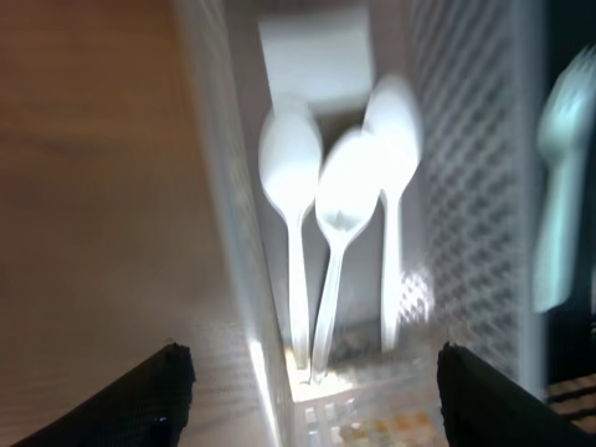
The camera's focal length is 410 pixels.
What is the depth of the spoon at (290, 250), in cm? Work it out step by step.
Real span ≈ 15.3 cm
Endpoints: (290, 104), (290, 337)
Span in pixels = 337 − 104 = 233 px
Distance = focal length × real span ÷ span in pixels = 410 × 15.3 ÷ 233 = 26.9 cm
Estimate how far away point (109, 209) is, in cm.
24.5
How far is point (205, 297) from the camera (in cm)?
26.3
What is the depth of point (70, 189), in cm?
23.9
